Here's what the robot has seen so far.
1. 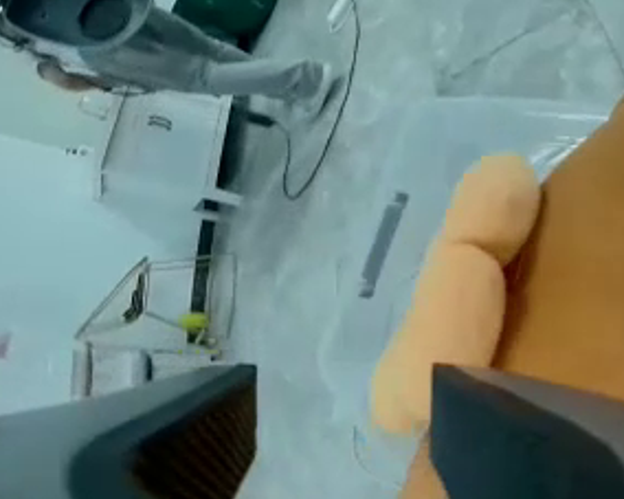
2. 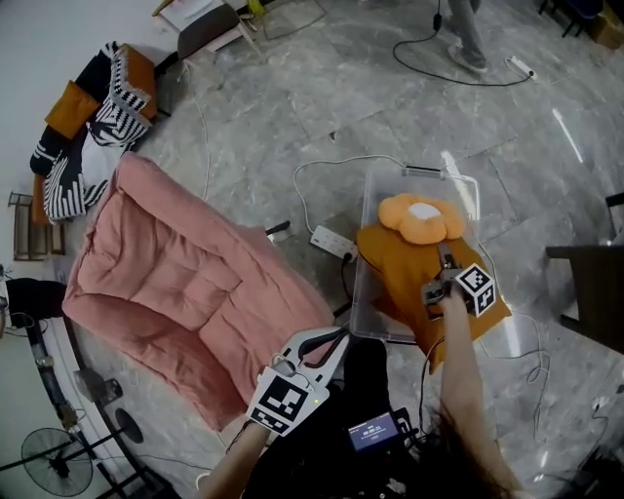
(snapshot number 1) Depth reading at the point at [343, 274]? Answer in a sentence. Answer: I'd say 37.0 in.
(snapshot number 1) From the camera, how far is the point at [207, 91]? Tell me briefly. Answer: Looks like 43.4 in.
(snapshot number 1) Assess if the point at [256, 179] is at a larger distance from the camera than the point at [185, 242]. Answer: No
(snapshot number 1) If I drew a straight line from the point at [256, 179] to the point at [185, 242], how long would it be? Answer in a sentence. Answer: The distance is about 29.1 in.
